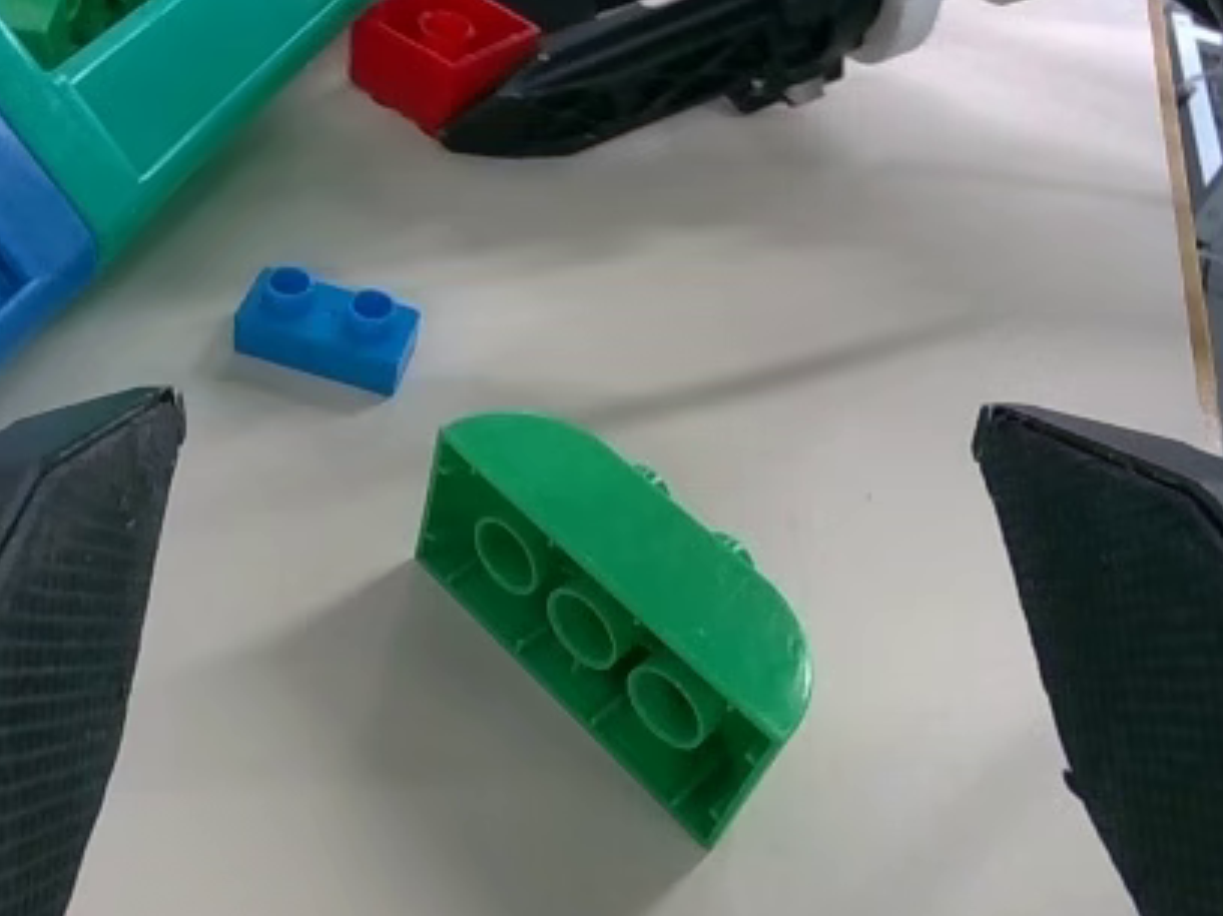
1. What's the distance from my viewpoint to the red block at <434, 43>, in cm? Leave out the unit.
25.7
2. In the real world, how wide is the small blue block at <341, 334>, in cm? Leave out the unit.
1.6
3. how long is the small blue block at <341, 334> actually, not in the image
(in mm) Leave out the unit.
30
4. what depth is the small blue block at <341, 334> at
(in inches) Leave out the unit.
7.9
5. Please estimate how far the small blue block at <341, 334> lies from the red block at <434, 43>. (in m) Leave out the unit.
0.086
